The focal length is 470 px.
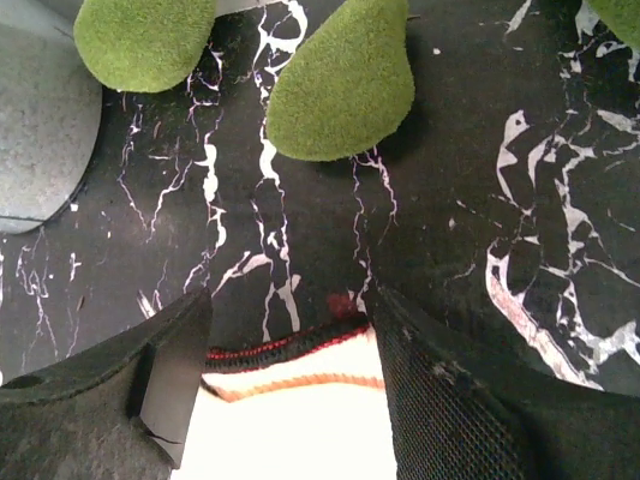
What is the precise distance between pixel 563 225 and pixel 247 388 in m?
0.127

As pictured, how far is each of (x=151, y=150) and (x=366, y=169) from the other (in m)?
0.122

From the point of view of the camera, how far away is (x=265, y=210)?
0.716 ft

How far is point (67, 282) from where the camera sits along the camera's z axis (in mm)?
264

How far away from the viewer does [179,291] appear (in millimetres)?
233

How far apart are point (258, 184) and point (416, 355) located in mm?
140

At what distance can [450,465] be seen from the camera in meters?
0.078

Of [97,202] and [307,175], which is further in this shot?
[97,202]

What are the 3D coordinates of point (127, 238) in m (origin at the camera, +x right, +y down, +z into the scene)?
(-0.104, -0.001, 0.250)

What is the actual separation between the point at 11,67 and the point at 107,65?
0.043 metres

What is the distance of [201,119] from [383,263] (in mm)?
121

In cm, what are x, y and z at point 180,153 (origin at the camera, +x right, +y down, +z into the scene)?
(-7.2, -4.5, 24.1)

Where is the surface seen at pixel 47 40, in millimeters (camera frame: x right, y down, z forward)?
(-139, -102, 231)

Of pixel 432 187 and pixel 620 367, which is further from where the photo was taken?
pixel 432 187

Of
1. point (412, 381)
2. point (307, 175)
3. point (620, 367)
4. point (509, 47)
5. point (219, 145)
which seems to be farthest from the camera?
point (219, 145)

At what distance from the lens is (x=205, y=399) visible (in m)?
0.175

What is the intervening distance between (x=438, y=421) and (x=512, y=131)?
0.430 ft

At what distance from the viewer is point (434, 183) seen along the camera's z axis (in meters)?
0.189

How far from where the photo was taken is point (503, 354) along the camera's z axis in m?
0.174

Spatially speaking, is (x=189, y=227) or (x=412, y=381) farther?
(x=189, y=227)

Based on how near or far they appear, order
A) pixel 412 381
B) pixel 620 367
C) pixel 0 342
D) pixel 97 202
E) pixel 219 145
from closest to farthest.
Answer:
pixel 412 381 < pixel 620 367 < pixel 219 145 < pixel 97 202 < pixel 0 342

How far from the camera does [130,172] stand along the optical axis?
25.4 cm

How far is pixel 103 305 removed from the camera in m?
0.252
